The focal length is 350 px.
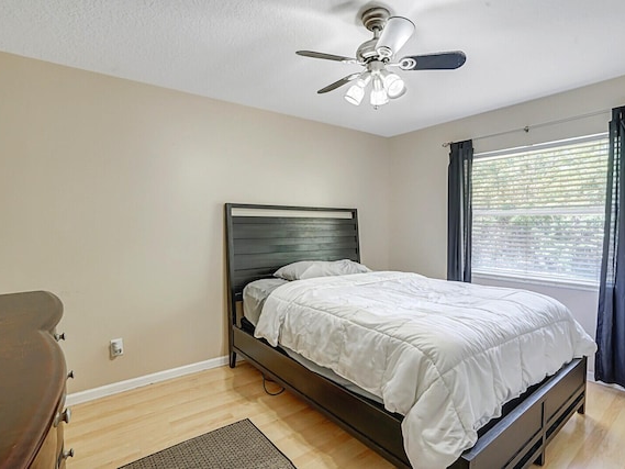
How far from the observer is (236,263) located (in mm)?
3223

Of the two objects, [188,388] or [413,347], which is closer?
[413,347]

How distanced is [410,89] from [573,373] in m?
2.34

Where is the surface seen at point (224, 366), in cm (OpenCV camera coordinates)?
(-80, 120, 321)

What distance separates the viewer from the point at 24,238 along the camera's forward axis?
2.37 meters

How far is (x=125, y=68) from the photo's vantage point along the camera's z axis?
2.53m

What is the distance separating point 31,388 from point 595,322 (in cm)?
352

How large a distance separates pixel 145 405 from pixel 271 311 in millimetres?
1102

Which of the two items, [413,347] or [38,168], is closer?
[413,347]

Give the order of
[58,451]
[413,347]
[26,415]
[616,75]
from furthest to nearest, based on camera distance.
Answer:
[616,75]
[413,347]
[58,451]
[26,415]

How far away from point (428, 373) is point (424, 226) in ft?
9.25

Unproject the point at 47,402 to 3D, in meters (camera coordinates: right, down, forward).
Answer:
(-0.50, 0.32, 0.68)

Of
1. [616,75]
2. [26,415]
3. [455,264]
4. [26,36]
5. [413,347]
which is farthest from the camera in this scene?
[455,264]

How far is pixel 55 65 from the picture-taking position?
8.04 feet

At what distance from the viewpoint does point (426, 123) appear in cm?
388

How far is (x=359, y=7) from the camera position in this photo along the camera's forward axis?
1.80 m

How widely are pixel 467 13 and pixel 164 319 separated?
2985 millimetres

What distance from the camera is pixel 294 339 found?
90.6 inches

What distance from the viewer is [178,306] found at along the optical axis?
300 centimetres

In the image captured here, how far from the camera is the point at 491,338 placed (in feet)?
5.40

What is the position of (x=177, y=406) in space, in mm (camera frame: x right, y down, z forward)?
(-954, 1220, 2504)

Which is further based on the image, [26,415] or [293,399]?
[293,399]

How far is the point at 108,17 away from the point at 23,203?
4.39ft
